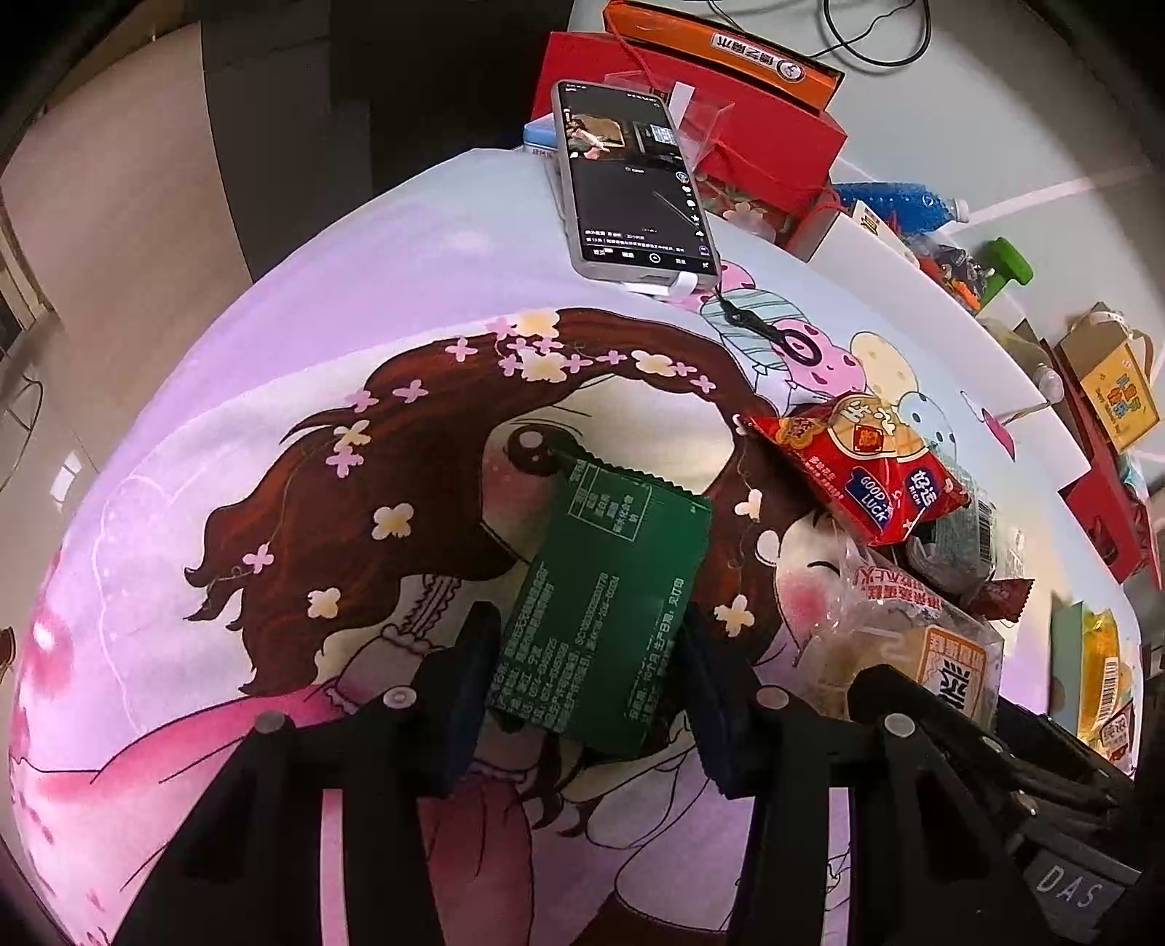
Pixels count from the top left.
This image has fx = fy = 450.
**Stitching this image onto the left end of a panorama, would the cartoon-print cloth seen at (341, 471) sit nearer the stitch line than the far edge?**
no

**If this photo were printed and then turned round through a half circle, which side would the cartoon-print cloth seen at (341, 471) be on, right or left?**
right

**Suppose someone pokes the red gift box seen at (791, 145) so it slides right in the picture; does it go toward the centre or away from the centre of the frame?**
away from the centre

